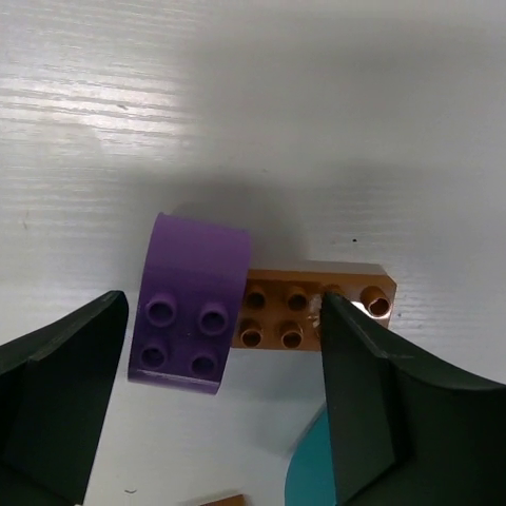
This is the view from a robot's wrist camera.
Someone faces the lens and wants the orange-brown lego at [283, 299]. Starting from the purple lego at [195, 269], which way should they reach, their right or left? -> left
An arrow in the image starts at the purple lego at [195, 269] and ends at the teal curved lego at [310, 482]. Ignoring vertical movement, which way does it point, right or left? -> right
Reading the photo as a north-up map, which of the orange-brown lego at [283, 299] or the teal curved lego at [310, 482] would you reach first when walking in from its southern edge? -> the teal curved lego
